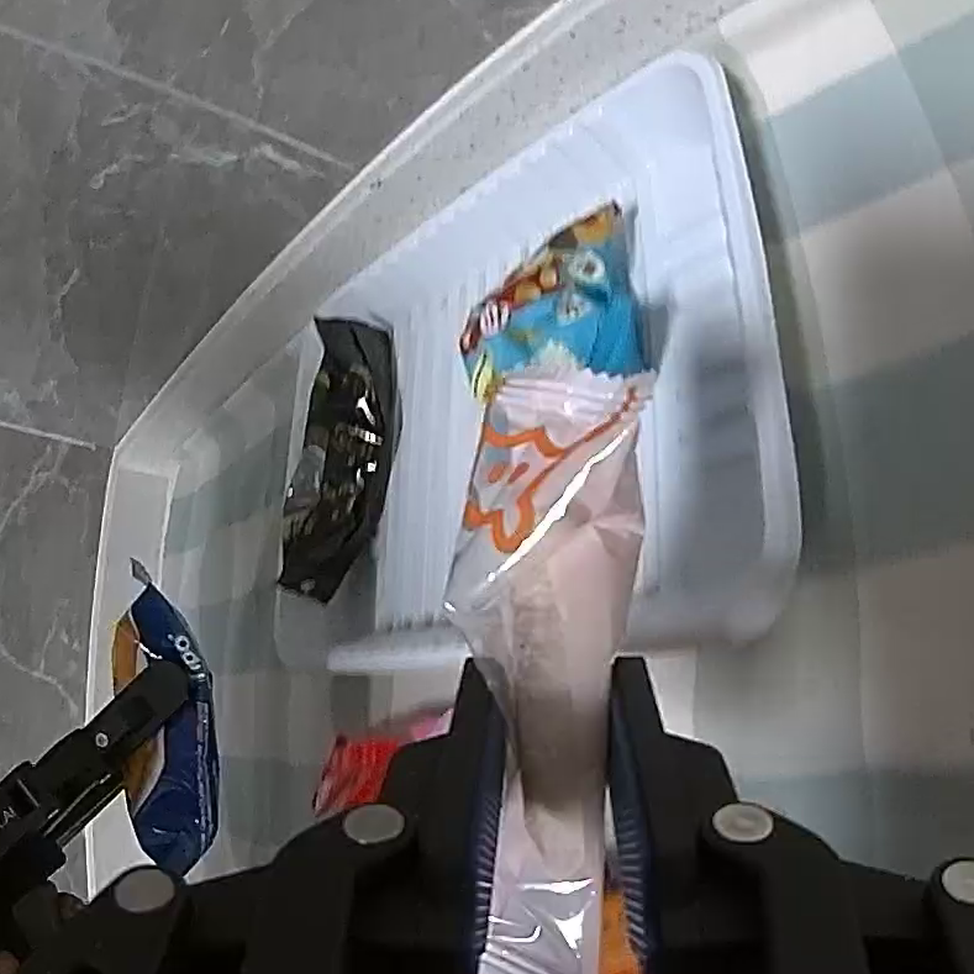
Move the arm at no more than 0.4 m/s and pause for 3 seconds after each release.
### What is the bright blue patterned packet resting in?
The white tray

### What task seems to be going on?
Snack packets seem to be being moved with a gripper to or from a tray.

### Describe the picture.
Black gripper jaws hold a pale, shiny packet over a white tray on a checkered surface, with other colourful packets around and a grey marbled floor beyond.

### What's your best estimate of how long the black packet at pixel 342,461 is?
5.5 inches.

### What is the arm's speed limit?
0.4 m/s

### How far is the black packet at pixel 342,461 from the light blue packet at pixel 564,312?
6.3 inches.

